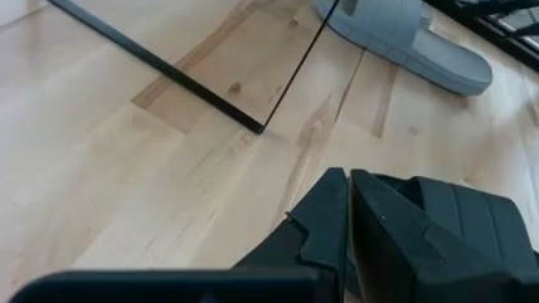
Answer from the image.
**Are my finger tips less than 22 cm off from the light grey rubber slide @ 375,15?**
no

